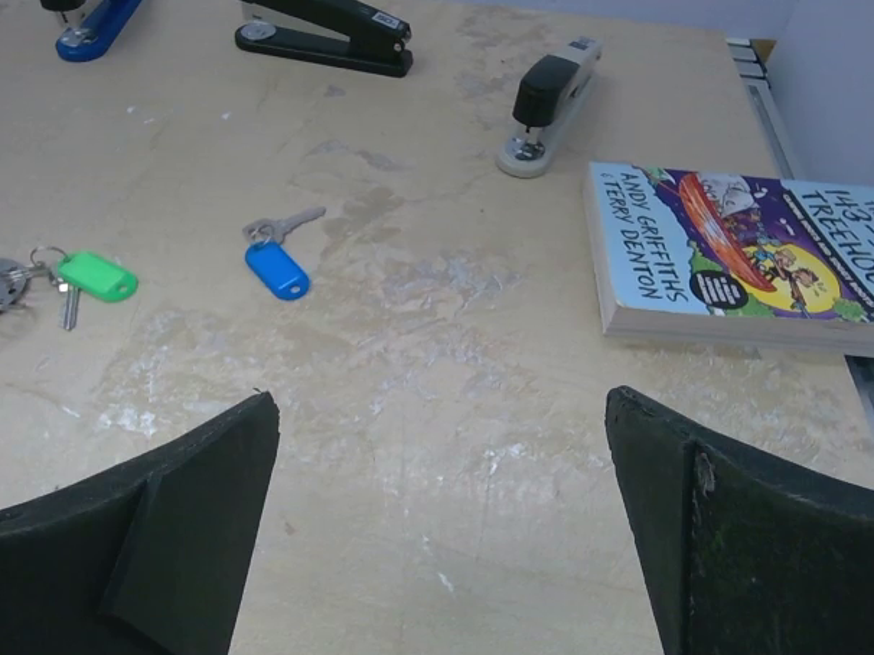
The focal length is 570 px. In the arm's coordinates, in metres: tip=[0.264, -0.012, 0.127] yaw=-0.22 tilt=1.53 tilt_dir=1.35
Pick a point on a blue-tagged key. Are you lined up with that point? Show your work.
Blue-tagged key: at (268, 260)
Where the gripper would land if it went straight down: (424, 540)
Gap right in the picture: about -0.093 m
Gap up in the picture: about 0.158 m
Picture right, in the arm's axes = (cos(yaw), sin(yaw)) = (cos(-0.22), sin(-0.22)) = (0.976, -0.218)
Picture up, in the arm's axes = (-sin(yaw), cos(yaw)) = (0.218, 0.976)
Move = gap right * picture right + gap up * picture up = -0.093 * (0.976, -0.218) + 0.158 * (0.218, 0.976) = (-0.056, 0.174) m
Goal = tip + move = (0.264, -0.012) + (-0.056, 0.174) = (0.208, 0.162) m
Length of the move = sqrt((-0.056)^2 + 0.174^2) = 0.183 m
Lined up (within 0.02 m)? 0.183 >= 0.02, so no
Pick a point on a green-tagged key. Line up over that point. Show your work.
Green-tagged key: at (88, 271)
Where the gripper would land if it went straight down: (424, 540)
Gap right in the picture: about -0.194 m
Gap up in the picture: about 0.146 m
Picture right, in the arm's axes = (cos(yaw), sin(yaw)) = (cos(-0.22), sin(-0.22)) = (0.976, -0.218)
Picture up, in the arm's axes = (-sin(yaw), cos(yaw)) = (0.218, 0.976)
Move = gap right * picture right + gap up * picture up = -0.194 * (0.976, -0.218) + 0.146 * (0.218, 0.976) = (-0.158, 0.185) m
Goal = tip + move = (0.264, -0.012) + (-0.158, 0.185) = (0.106, 0.173) m
Length of the move = sqrt((-0.158)^2 + 0.185^2) = 0.243 m
Lined up before the move (within 0.02 m)? 0.243 >= 0.02, so no
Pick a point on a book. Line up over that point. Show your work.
Book: at (710, 257)
Where the gripper would land if it went straight down: (424, 540)
Gap right in the picture: about 0.164 m
Gap up in the picture: about 0.156 m
Picture right, in the arm's axes = (cos(yaw), sin(yaw)) = (cos(-0.22), sin(-0.22)) = (0.976, -0.218)
Picture up, in the arm's axes = (-sin(yaw), cos(yaw)) = (0.218, 0.976)
Move = gap right * picture right + gap up * picture up = 0.164 * (0.976, -0.218) + 0.156 * (0.218, 0.976) = (0.194, 0.117) m
Goal = tip + move = (0.264, -0.012) + (0.194, 0.117) = (0.458, 0.105) m
Length of the move = sqrt(0.194^2 + 0.117^2) = 0.227 m
Lined up before the move (within 0.02 m)? 0.227 >= 0.02, so no
